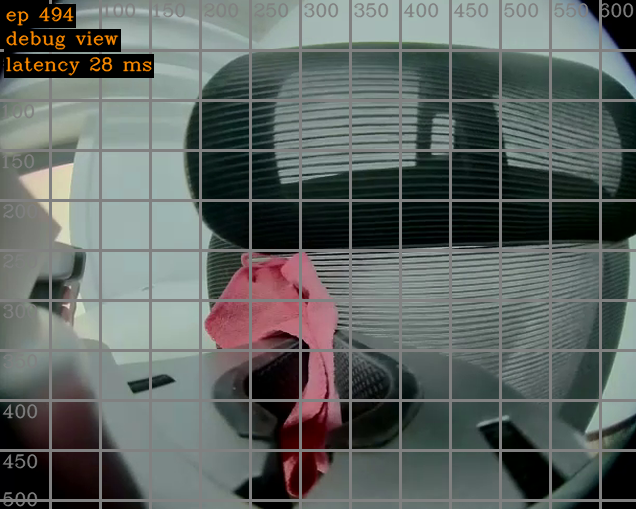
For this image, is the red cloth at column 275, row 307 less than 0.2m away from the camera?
Yes.

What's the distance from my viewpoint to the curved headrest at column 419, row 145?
Around 0.062m.

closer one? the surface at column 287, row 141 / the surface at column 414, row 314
The surface at column 287, row 141 is nearer.

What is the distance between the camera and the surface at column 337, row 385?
Somewhere near 0.089m.

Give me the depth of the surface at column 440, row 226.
About 0.083m.

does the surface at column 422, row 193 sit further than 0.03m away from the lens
Yes.

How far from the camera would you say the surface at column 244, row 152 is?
Estimated at 0.067m.

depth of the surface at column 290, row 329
0.099m or so.

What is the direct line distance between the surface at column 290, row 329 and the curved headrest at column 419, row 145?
Roughly 0.132m.

